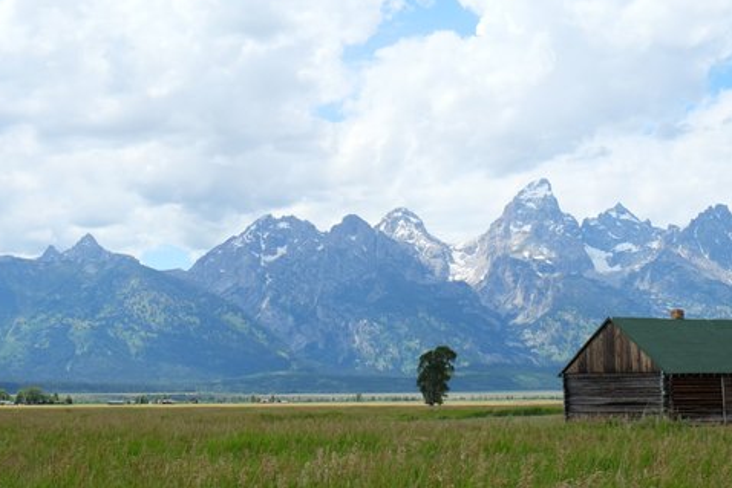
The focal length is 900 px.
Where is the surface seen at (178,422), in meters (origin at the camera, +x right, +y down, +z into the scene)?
(-6.43, 6.15, 31.12)

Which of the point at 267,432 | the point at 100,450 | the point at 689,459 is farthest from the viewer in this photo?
the point at 267,432

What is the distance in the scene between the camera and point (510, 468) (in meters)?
9.95

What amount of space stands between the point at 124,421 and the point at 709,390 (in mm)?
33796

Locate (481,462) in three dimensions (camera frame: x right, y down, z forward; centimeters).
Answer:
(115, 218, 893)

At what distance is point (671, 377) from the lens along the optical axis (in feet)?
168

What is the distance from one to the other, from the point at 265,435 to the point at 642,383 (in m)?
36.4

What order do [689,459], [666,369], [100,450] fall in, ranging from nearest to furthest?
1. [689,459]
2. [100,450]
3. [666,369]

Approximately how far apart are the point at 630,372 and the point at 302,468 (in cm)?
4697

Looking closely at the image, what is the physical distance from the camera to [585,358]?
56531 mm

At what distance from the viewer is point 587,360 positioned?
2223 inches

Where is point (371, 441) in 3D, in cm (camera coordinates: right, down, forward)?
(11, 404, 1840)

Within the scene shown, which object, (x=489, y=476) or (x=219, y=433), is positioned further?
(x=219, y=433)

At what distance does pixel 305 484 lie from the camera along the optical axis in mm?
8285

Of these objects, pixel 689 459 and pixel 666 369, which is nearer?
pixel 689 459

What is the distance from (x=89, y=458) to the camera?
12180 mm

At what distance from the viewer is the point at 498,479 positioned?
8295mm

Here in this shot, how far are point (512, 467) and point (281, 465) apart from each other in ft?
8.56

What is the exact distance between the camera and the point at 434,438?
16.1 metres

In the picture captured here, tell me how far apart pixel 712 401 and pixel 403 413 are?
25.8 metres

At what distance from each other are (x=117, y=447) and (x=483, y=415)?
5395 cm

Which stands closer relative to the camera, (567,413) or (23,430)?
(23,430)

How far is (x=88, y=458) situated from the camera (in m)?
11.5
